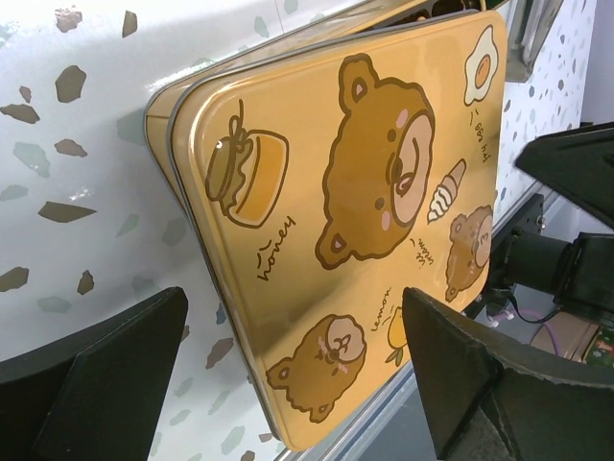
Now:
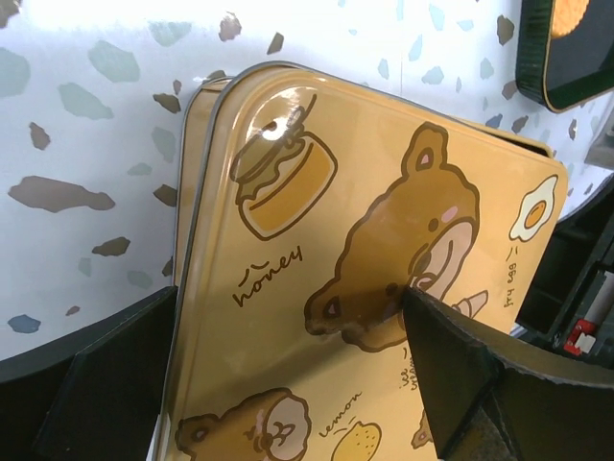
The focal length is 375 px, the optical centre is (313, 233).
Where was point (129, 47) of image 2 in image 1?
out of view
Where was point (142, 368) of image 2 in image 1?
on the gripper
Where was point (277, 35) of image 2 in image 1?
[128, 13]
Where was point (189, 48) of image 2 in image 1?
[24, 47]
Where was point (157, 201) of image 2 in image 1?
[46, 220]
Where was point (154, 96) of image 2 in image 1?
[1, 109]
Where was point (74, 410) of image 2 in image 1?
on the gripper
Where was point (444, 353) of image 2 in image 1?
on the gripper
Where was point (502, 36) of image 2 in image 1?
out of view
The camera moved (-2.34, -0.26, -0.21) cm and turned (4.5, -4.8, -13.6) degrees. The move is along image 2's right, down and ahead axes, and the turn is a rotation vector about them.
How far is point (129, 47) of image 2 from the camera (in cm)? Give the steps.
In image 1: out of view, so can't triangulate
Depth by eye: about 12.8 cm
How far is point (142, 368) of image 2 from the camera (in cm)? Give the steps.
In image 1: it moves with the camera, so can't triangulate
Depth by eye: about 10.9 cm
